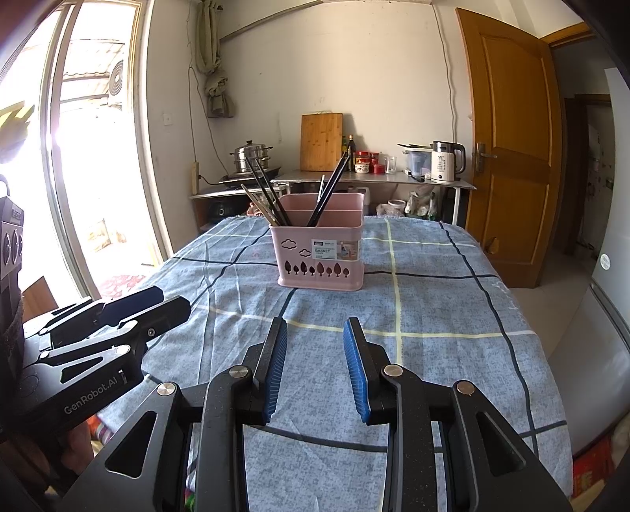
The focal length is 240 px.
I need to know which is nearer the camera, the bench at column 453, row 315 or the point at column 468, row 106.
The bench at column 453, row 315.

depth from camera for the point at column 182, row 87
118 cm.

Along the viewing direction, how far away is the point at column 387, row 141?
152 cm.

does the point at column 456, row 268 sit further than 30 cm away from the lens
Yep.

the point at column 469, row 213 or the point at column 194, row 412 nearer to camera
The point at column 194, row 412.

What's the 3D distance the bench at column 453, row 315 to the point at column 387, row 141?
158 cm.

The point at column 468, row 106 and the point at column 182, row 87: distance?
205 cm.

